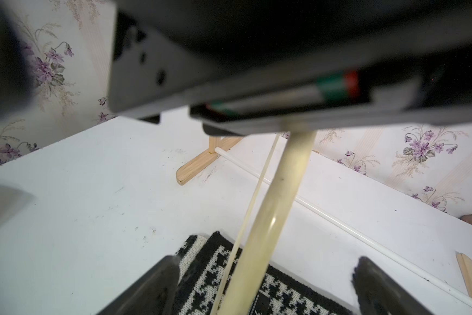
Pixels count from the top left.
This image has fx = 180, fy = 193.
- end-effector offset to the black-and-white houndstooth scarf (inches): 2 to the right, 7 down and 3 forward
